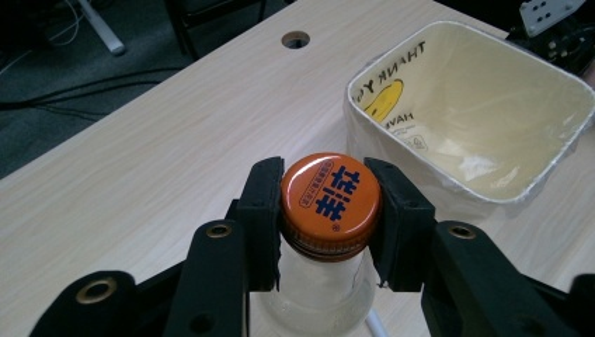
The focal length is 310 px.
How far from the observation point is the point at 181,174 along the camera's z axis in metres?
0.397

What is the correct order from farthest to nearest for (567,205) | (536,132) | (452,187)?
(567,205) > (536,132) > (452,187)

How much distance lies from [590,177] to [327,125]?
1.055 ft

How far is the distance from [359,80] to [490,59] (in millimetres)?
137

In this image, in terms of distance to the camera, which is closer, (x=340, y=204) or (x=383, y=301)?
(x=340, y=204)

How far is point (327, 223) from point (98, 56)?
187.6cm

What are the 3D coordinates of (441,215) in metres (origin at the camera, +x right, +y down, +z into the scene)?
(0.115, 0.037, 0.243)

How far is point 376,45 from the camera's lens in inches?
19.91

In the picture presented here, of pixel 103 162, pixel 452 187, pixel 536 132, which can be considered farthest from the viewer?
pixel 103 162

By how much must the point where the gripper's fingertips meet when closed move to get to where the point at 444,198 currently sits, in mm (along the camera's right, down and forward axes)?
(98, 15, 110)

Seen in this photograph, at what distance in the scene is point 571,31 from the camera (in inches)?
12.62

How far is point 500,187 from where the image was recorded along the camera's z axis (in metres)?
0.243

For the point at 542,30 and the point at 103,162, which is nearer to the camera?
the point at 542,30

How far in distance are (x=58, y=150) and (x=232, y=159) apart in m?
0.257

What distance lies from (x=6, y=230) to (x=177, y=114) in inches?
9.89

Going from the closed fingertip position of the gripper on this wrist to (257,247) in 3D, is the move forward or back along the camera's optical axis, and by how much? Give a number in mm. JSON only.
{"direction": "back", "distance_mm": 35}

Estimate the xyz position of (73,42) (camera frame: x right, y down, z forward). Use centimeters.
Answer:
(-120.0, -67.5, 161.7)

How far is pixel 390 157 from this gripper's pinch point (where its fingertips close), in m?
0.141

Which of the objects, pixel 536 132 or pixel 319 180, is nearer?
pixel 319 180

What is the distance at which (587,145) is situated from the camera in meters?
0.384

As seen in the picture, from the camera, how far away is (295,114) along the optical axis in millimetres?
438

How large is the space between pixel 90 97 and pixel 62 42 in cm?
51.7

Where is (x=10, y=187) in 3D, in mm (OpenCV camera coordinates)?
(-384, 25, 404)

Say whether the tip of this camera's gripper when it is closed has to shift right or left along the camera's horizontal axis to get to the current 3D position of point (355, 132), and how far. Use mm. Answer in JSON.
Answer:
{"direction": "right", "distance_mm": 40}

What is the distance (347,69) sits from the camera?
18.93 inches

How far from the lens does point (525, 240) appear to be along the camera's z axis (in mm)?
327

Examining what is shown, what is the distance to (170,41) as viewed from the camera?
1.569 m
